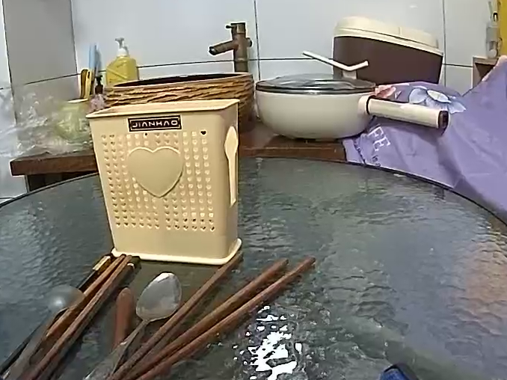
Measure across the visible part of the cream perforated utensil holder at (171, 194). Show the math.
Real size ≈ 13.8 cm
Edges: (101, 188), (238, 182)
Apparent size = √((238 - 101)² + (188 - 182)²) = 137 px
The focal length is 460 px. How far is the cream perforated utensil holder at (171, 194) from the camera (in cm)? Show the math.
Distance from the camera = focal length · real size / apparent size = 460 · 13.8 / 137 = 46.3 cm
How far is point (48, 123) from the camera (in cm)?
110.4
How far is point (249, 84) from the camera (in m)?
1.076
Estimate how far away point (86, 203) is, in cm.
70.2
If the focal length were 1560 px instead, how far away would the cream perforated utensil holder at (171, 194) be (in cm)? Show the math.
Distance from the camera = focal length · real size / apparent size = 1560 · 13.8 / 137 = 157.1 cm
